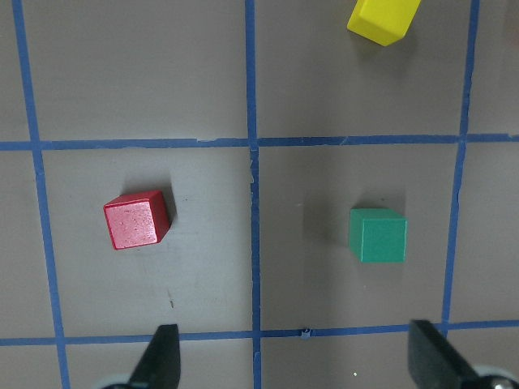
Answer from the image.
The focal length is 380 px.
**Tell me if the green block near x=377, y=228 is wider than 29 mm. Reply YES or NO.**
YES

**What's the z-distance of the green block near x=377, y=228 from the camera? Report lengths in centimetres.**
39.9

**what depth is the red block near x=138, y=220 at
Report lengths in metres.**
0.383

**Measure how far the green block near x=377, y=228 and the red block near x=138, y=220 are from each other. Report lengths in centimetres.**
24.9

